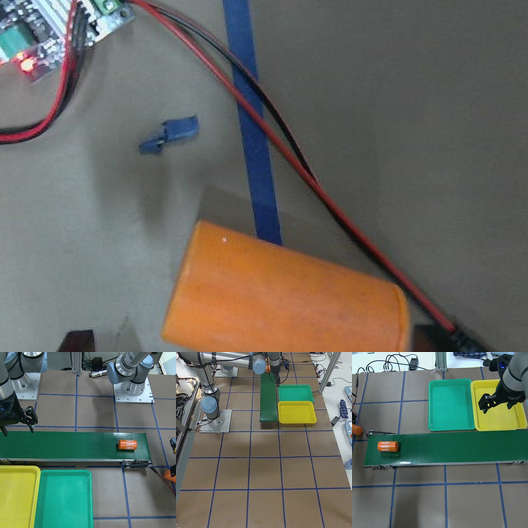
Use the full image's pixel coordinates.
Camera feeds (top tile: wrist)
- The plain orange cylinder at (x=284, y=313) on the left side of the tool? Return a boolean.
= False
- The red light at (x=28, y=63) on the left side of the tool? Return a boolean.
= True
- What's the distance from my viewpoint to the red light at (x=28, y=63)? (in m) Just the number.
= 0.206
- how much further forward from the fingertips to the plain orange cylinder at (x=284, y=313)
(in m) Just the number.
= 0.019
